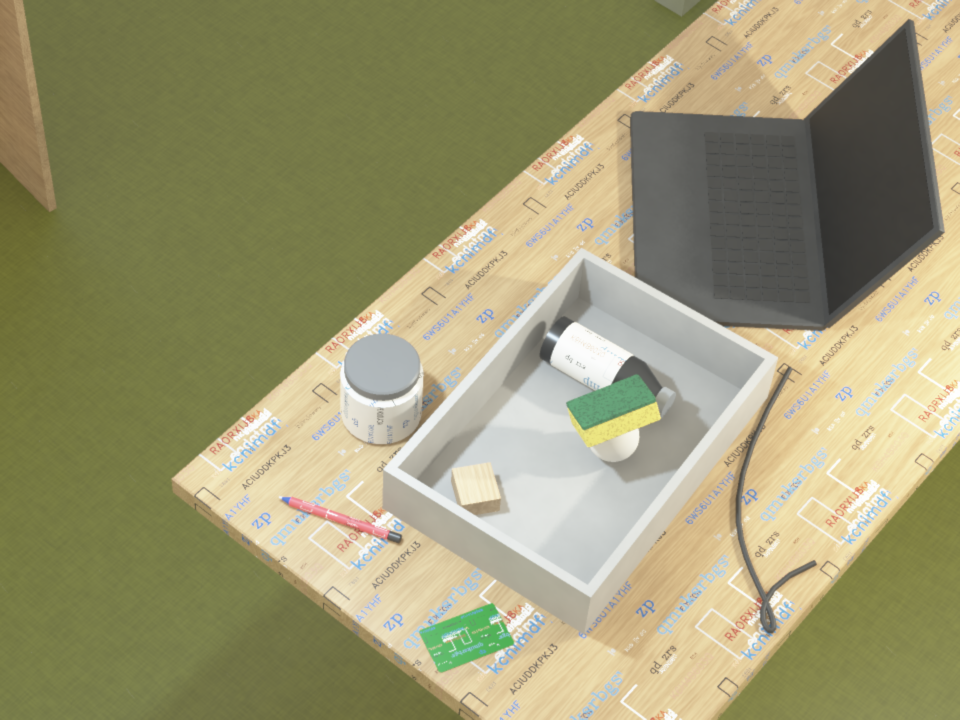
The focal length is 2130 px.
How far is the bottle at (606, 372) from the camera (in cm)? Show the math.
Real size ≈ 5.3 cm
Edge pixels: (597, 389), (621, 348)
Size in pixels = √((621 − 597)² + (389 − 348)²) = 48 px
Depth = focal length × real size / size in pixels = 2130 × 5.3 / 48 = 235.2 cm
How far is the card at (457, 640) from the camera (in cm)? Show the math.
Real size ≈ 8.3 cm
Edge pixels: (429, 651), (503, 623)
Size in pixels = √((503 − 429)² + (651 − 623)²) = 79 px
Depth = focal length × real size / size in pixels = 2130 × 8.3 / 79 = 223.8 cm
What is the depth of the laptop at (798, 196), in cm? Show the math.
Real size ≈ 36.3 cm
Edge pixels: (634, 252), (932, 152)
Size in pixels = √((932 − 634)² + (252 − 152)²) = 314 px
Depth = focal length × real size / size in pixels = 2130 × 36.3 / 314 = 246.2 cm
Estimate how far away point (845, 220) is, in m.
2.487
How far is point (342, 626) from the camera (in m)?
2.963
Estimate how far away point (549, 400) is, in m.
2.380
